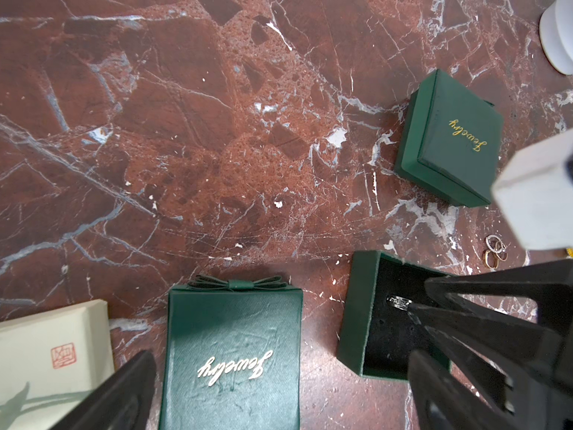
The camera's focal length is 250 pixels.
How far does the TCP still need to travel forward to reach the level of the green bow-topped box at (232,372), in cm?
It's 3.4 centimetres.
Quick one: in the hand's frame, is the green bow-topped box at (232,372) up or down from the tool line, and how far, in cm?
Shift 5.4 centimetres down.
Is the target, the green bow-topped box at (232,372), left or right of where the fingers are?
Should be left.
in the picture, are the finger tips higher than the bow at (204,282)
No.
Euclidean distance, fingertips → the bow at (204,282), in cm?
Roughly 8.2 centimetres.
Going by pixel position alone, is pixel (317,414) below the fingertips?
Yes.
